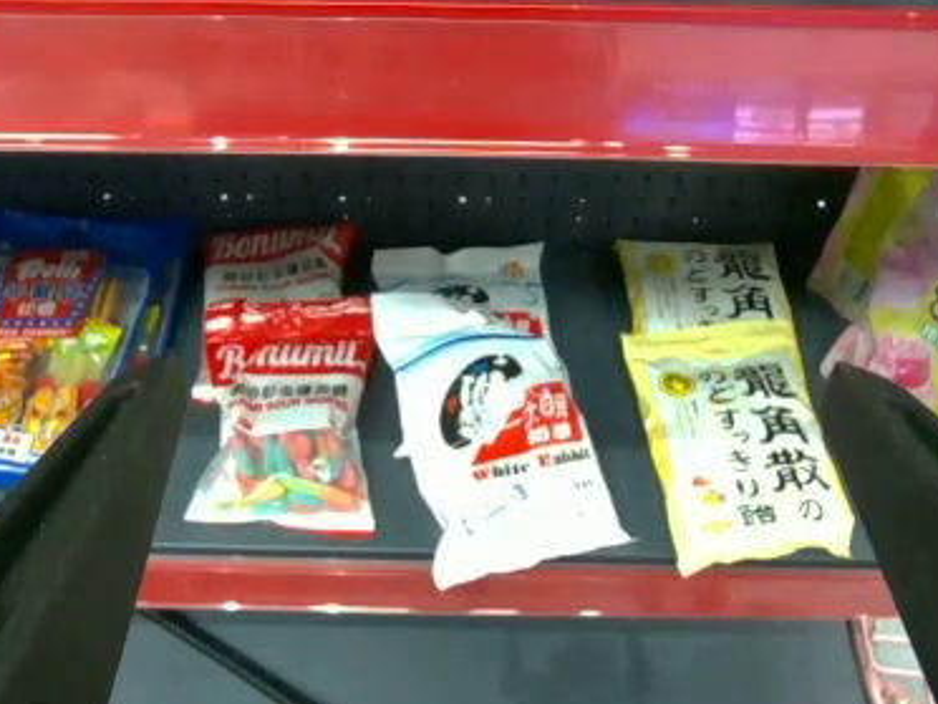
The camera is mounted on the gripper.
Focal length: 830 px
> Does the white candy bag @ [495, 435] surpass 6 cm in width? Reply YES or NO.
YES.
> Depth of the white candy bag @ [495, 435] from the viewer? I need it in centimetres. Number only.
55.7
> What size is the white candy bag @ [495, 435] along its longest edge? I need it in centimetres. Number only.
17.5
